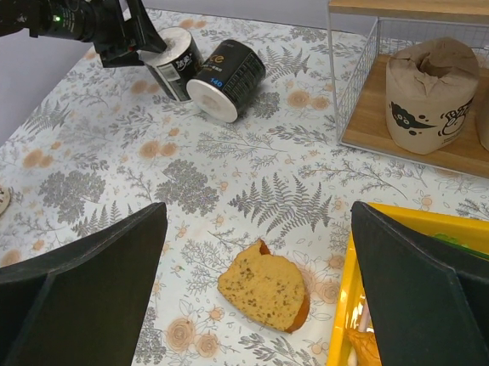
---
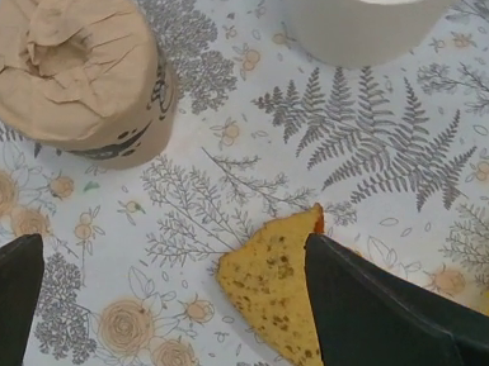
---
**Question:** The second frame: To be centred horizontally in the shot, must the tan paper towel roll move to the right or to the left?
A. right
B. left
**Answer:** A. right

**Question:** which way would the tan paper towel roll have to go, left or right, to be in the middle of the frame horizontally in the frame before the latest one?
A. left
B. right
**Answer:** A. left

